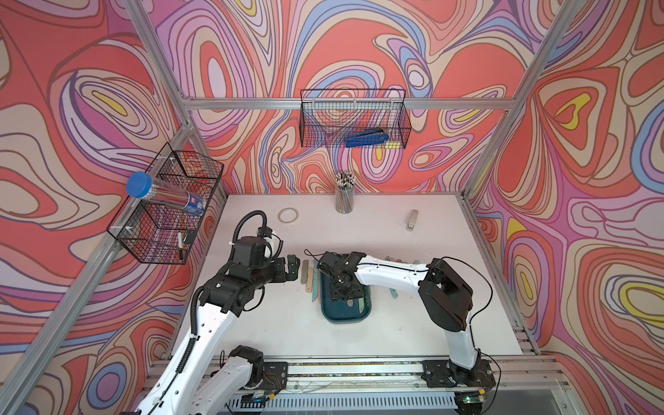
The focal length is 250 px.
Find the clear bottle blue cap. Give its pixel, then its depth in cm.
(140, 184), 63.3 cm
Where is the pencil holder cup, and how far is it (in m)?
(344, 181), 1.025 m
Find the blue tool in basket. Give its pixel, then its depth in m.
(368, 137), 0.833 m
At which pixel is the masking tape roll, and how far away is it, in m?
(285, 208), 1.174 m
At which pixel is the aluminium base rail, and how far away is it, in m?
(317, 374), 0.760 m
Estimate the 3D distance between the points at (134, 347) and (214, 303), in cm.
45.1
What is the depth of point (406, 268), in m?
0.556
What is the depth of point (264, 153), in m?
1.097
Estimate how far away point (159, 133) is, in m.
0.818
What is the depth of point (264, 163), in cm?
113.6
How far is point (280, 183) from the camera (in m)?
1.221
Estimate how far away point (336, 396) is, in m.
0.719
